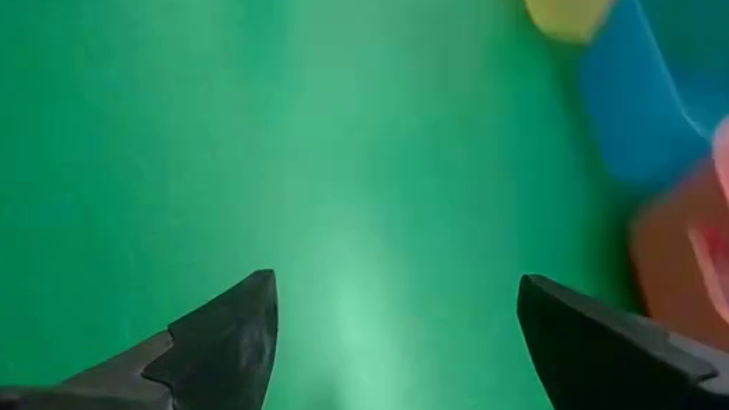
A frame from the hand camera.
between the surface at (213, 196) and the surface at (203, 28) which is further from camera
The surface at (203, 28)

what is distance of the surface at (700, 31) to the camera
32.7 cm

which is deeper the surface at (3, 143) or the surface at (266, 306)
The surface at (3, 143)

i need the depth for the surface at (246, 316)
8.0 cm

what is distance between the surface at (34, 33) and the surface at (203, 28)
8.8 cm

